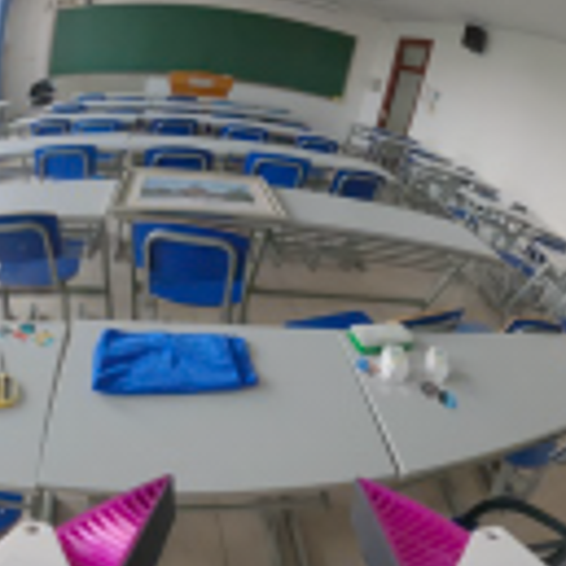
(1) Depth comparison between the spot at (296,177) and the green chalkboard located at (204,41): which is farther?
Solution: green chalkboard located at (204,41)
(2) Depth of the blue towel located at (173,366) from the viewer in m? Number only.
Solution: 0.68
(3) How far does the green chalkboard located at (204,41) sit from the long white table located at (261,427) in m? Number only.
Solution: 7.07
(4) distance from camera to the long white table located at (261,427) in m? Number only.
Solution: 0.63
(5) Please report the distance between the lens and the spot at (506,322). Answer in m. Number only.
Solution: 3.02
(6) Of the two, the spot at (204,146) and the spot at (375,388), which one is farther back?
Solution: spot at (204,146)
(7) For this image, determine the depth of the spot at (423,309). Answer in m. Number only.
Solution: 2.37
